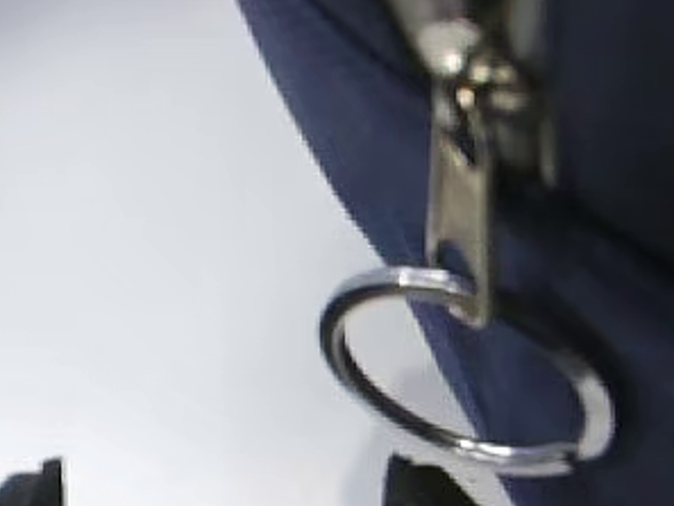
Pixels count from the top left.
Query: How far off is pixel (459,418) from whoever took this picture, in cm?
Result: Around 19.3 cm.
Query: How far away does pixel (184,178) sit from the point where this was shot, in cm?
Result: Around 22.8 cm.
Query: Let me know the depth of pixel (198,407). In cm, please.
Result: Around 20.2 cm.
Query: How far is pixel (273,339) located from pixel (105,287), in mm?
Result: Around 38 mm.
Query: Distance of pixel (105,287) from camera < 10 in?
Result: Yes.
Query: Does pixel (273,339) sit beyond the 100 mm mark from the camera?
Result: Yes.
